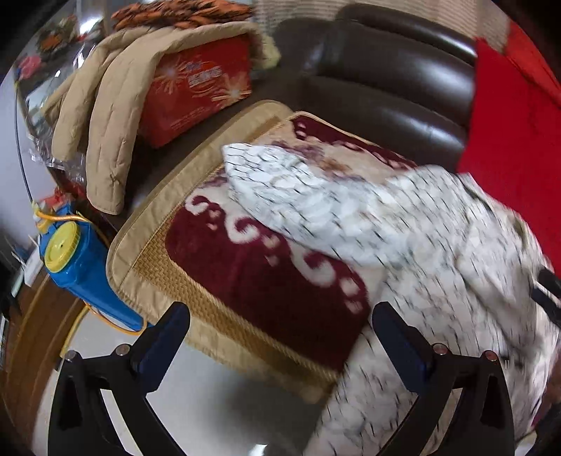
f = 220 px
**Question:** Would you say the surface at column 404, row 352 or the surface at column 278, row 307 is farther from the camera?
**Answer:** surface at column 278, row 307

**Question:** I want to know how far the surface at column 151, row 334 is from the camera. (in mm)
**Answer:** 71

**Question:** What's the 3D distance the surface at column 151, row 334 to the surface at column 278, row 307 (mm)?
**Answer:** 169

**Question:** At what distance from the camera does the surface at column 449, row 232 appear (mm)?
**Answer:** 238

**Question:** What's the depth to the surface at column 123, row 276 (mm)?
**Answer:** 265

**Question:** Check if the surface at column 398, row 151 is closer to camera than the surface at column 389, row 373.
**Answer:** no

